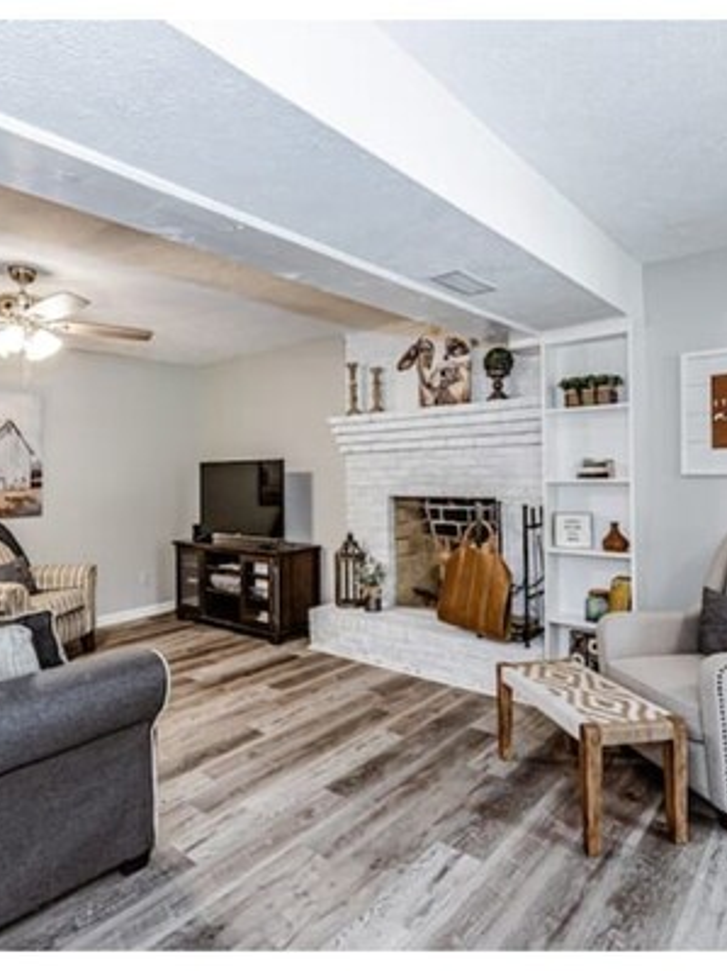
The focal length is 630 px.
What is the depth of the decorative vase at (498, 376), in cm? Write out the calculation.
Opposite edges: (498, 346), (498, 400)
Real size ≈ 33.4 cm
Size in the image = 400 - 346 = 54 px
Depth = focal length × real size / size in the image = 630 × 33.4 / 54 = 389.7 cm
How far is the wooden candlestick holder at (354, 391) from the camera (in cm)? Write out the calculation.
Opposite edges: (352, 361), (354, 414)
Real size ≈ 39.5 cm
Size in the image = √((354 - 352)² + (414 - 361)²) = 53 px
Depth = focal length × real size / size in the image = 630 × 39.5 / 53 = 469.5 cm
